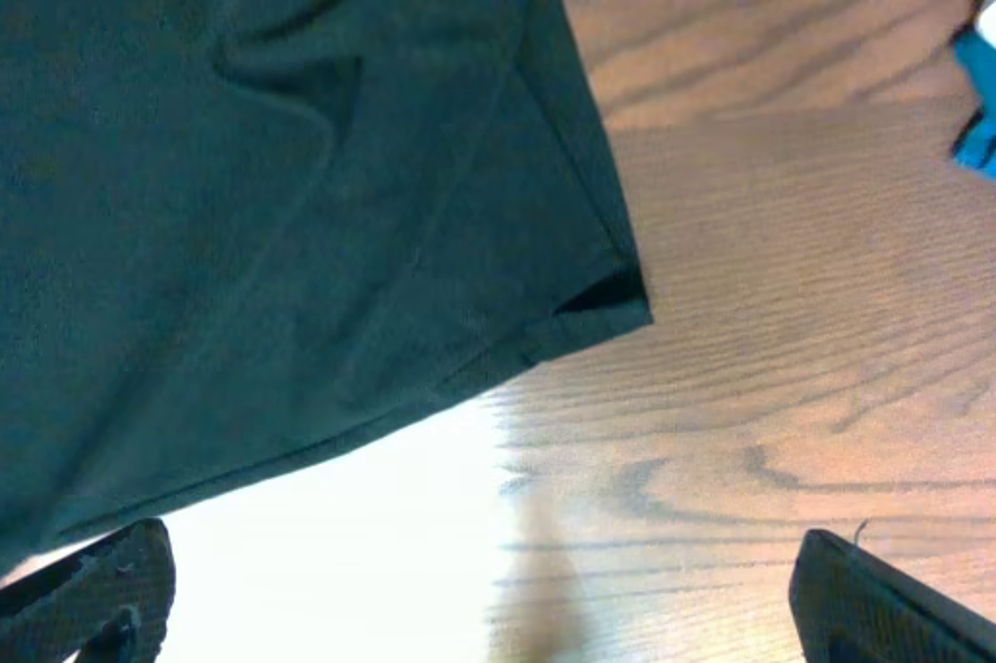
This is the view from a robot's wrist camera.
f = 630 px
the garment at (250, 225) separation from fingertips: 0.246 m.
